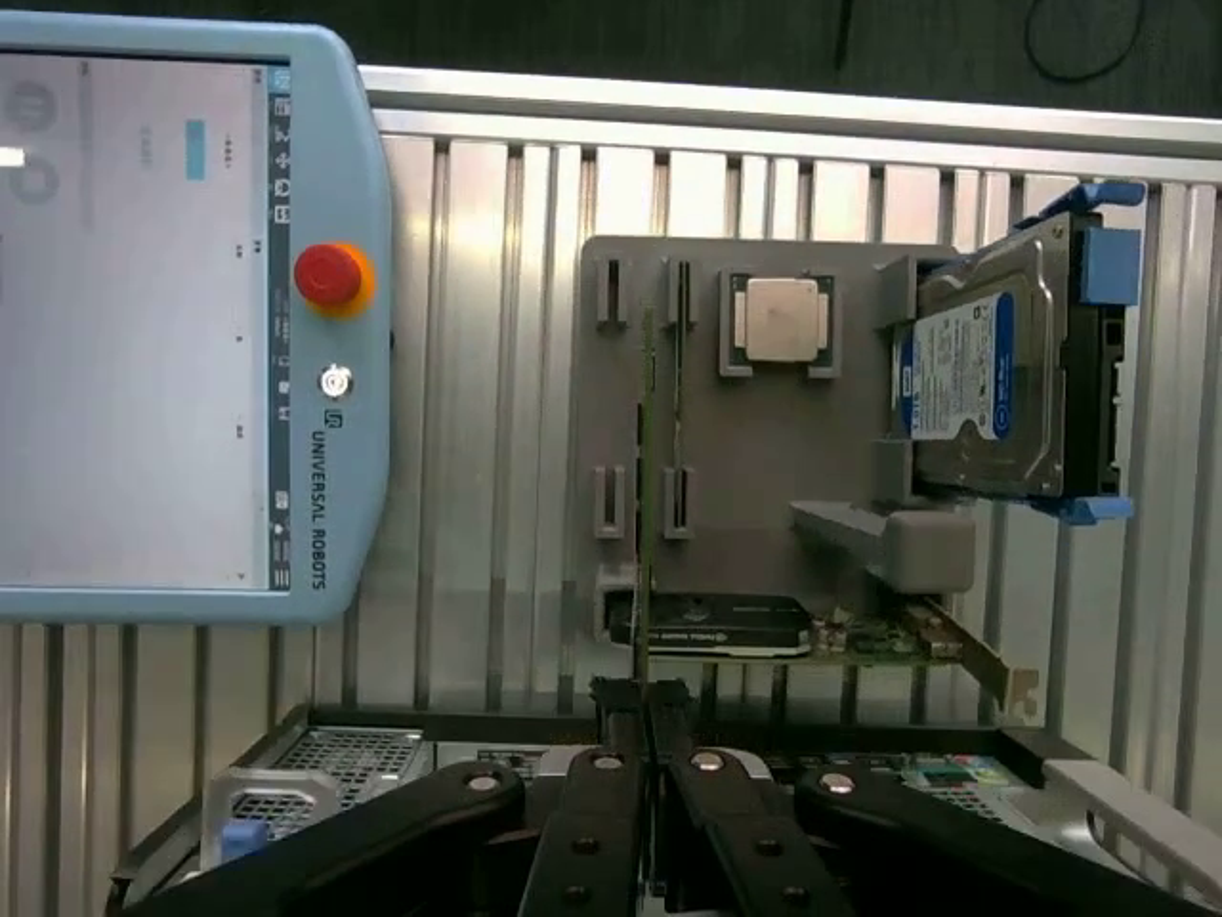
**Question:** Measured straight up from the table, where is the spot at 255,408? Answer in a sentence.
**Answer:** It's 0.032 metres up.

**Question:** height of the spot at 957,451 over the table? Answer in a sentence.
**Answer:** It's 0.085 metres up.

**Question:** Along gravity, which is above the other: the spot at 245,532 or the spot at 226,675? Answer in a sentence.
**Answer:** It's the spot at 245,532.

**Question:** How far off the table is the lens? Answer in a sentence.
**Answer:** The camera is at 0.413 metres.

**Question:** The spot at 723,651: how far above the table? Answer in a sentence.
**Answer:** It's 0.081 metres up.

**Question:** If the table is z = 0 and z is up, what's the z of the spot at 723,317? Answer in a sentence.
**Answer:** It's 0.020 metres up.

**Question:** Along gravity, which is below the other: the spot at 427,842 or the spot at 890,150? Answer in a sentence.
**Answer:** The spot at 890,150 is lower.

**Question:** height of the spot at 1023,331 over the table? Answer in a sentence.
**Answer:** It's 0.134 metres up.

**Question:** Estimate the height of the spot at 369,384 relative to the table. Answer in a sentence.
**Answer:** Its height is 0.037 metres.

